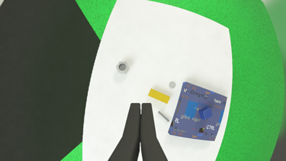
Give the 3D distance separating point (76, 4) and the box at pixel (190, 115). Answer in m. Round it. 0.78 m
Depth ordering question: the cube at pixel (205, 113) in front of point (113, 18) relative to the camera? yep
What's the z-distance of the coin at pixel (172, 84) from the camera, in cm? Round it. 38 cm
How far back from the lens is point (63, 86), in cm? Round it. 55 cm
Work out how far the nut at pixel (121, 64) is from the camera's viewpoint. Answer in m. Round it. 0.37 m
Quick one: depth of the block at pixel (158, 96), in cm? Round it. 36 cm
